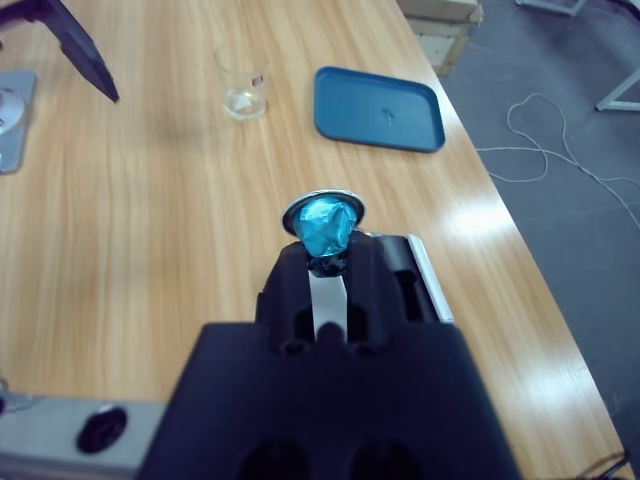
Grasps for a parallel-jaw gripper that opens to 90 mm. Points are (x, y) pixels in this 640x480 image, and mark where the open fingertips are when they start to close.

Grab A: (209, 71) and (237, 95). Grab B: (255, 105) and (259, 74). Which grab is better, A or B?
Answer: B

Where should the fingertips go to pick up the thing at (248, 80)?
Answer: [[212, 83], [269, 94]]

